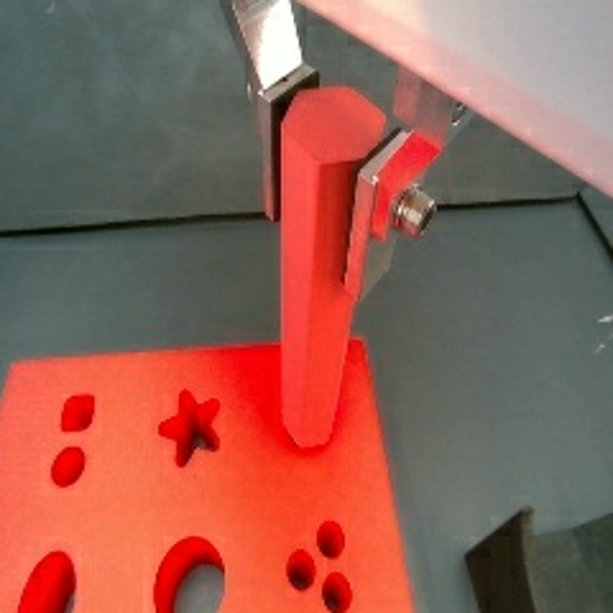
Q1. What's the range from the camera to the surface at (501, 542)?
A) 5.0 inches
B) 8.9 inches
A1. B) 8.9 inches

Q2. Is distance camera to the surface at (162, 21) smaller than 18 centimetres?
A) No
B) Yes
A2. A) No

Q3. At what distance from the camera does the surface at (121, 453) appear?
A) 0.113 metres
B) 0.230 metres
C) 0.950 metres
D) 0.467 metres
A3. B) 0.230 metres

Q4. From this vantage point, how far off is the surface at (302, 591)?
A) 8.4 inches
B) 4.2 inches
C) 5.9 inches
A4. A) 8.4 inches

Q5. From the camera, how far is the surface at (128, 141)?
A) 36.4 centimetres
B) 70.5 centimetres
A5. A) 36.4 centimetres

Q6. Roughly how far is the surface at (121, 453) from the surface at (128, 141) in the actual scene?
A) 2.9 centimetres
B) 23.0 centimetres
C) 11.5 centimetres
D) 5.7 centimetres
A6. B) 23.0 centimetres

